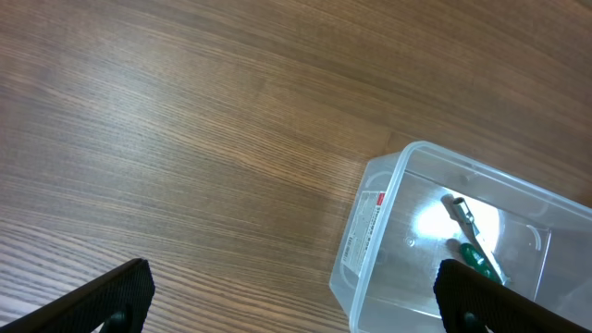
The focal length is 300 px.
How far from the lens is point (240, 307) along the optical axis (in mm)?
328

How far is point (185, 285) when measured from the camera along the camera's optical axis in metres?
0.318

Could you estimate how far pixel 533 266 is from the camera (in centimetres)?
40.6

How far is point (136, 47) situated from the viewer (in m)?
0.315

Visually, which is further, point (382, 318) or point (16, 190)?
point (382, 318)

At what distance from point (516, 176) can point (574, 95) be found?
6.11 inches

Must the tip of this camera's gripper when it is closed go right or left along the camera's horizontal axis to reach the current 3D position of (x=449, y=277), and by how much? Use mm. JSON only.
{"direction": "right", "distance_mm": 46}

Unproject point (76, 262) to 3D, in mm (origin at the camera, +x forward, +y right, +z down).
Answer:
(298, -221, 95)

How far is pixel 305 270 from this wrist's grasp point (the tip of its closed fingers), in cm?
26.3

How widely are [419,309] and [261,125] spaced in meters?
0.297

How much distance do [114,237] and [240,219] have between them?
12.8cm

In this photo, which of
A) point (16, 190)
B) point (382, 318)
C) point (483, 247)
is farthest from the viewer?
point (483, 247)

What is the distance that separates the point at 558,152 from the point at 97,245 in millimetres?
592

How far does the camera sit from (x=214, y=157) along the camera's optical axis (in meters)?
0.327

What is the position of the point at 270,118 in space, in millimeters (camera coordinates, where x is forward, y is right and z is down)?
(340, -30, -55)

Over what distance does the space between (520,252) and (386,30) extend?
34.5 centimetres

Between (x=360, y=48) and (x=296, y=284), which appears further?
(x=360, y=48)

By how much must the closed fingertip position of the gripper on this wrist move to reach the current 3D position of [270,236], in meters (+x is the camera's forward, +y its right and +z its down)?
(0.242, -0.029, 0.043)

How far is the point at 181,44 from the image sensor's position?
324mm

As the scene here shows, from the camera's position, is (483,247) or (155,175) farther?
(483,247)

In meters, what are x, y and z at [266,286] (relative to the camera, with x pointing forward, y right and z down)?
(0.335, -0.034, 0.132)

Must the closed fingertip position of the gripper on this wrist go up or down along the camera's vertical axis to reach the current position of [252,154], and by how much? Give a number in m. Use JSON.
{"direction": "up", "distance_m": 0.048}

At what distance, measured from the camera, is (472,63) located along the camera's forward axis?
395 mm

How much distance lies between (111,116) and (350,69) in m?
0.269

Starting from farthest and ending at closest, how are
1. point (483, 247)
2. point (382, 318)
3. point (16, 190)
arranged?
point (483, 247), point (382, 318), point (16, 190)

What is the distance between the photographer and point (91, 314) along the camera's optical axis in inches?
2.67

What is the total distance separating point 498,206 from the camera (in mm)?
395
